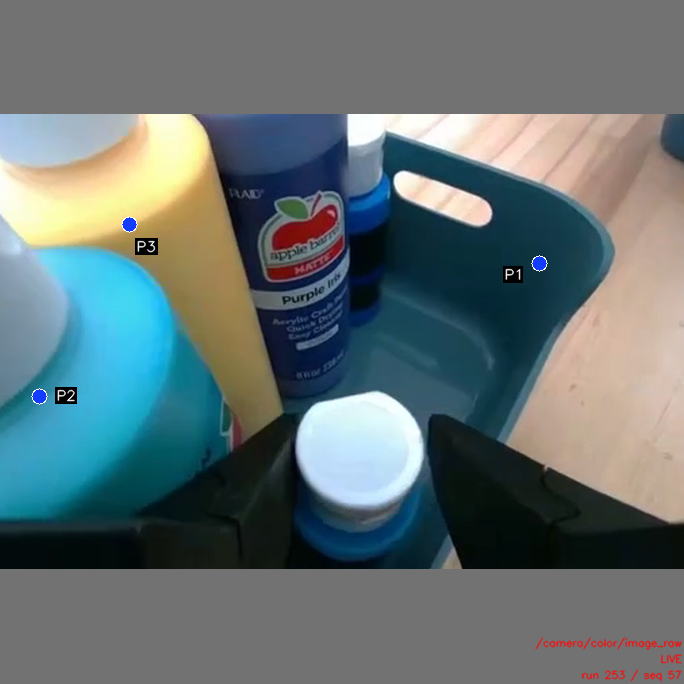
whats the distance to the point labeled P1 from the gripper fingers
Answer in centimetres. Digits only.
11.8

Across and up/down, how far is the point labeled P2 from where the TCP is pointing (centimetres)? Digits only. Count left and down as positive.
+4.3, -3.4

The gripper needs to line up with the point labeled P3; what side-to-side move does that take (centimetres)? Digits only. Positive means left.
+4.5

